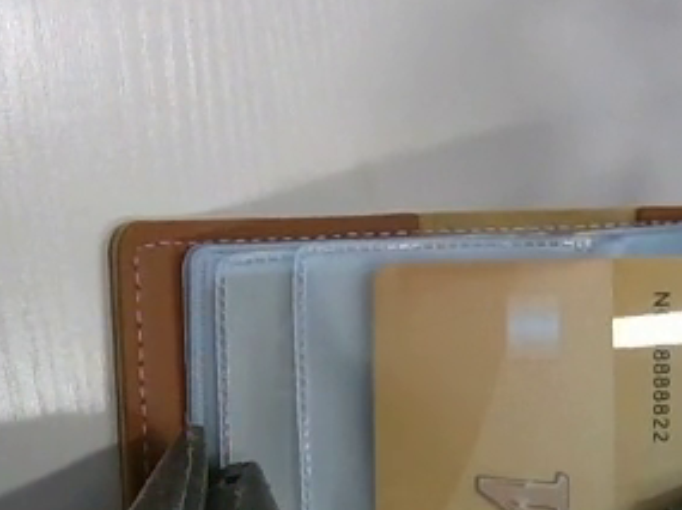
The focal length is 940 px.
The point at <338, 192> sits 18.5 cm from the camera.
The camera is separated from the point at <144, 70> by 14.7 cm.
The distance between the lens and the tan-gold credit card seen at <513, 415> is 15.6 cm.
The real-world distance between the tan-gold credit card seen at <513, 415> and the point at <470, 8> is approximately 10.5 cm.
